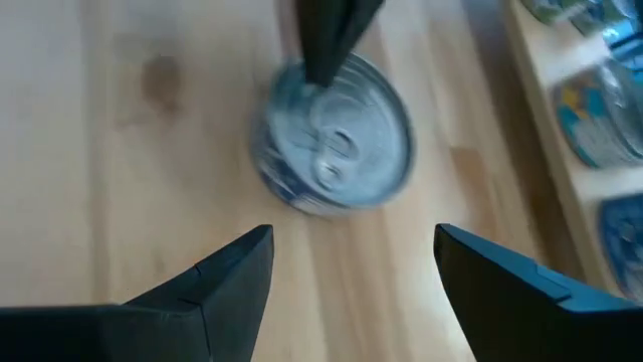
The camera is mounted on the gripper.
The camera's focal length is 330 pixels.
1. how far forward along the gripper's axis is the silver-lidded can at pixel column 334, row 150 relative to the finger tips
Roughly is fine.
6 centimeters
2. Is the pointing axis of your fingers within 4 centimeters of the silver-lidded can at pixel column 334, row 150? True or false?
True
